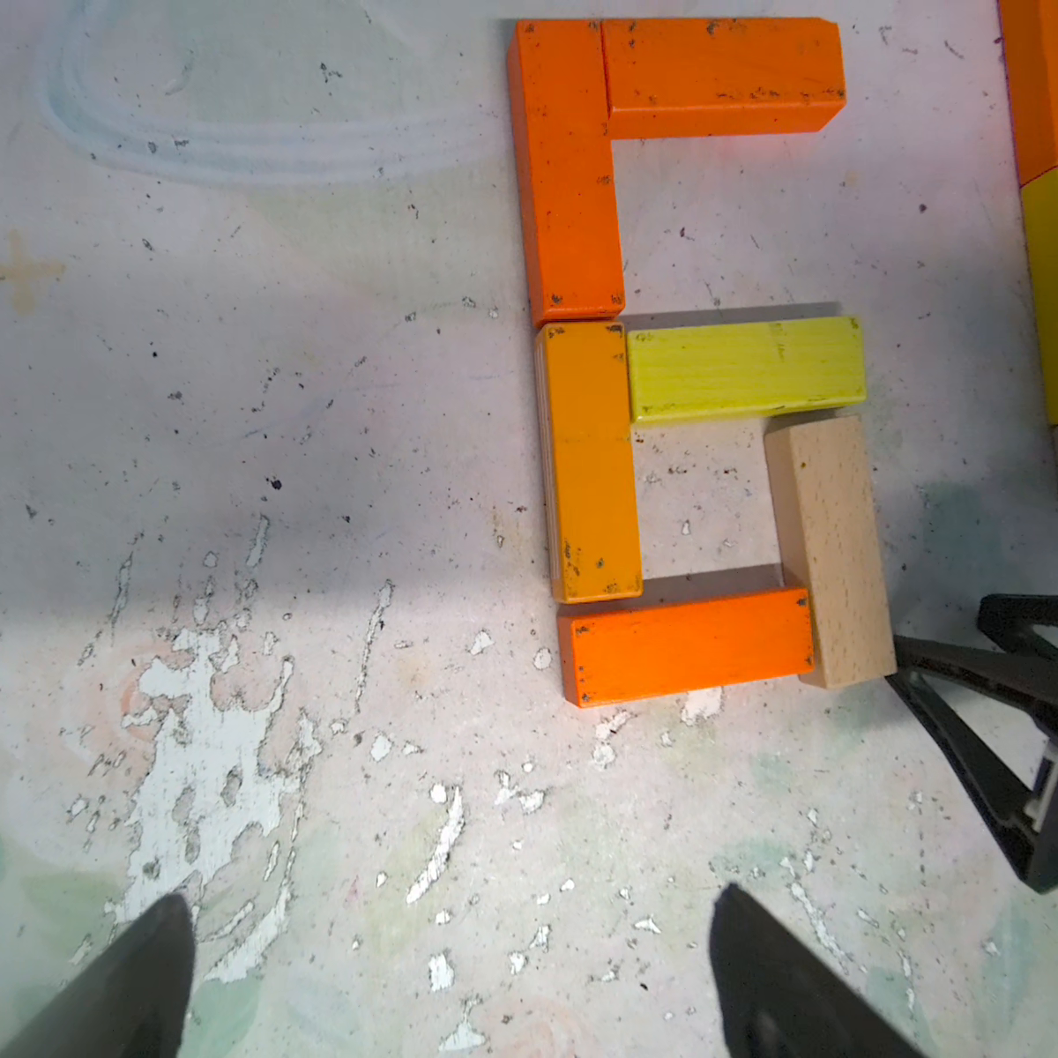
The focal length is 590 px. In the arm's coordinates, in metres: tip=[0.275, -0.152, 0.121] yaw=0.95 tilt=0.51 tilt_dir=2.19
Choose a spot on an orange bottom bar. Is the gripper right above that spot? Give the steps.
Orange bottom bar: pixel (690, 646)
Going straight down, the gripper lands at: (395, 727)
Gap right in the picture ≈ 0.101 m
Gap up in the picture ≈ 0.024 m
Picture right, in the arm's axes = (cos(yaw), sin(yaw)) = (cos(0.95), sin(0.95)) = (0.582, 0.813)
Picture up, in the arm's axes = (-sin(yaw), cos(yaw)) = (-0.813, 0.582)
Move = gap right × picture right + gap up × picture up = 0.101 × (0.582, 0.813) + 0.024 × (-0.813, 0.582) = (0.039, 0.096) m
Target = tip + move = (0.275, -0.152) + (0.039, 0.096) = (0.314, -0.056) m
Length of the move = √(0.039² + 0.096²) = 0.104 m
Lined up (within 0.02 m)? 0.104 ≥ 0.02, so no
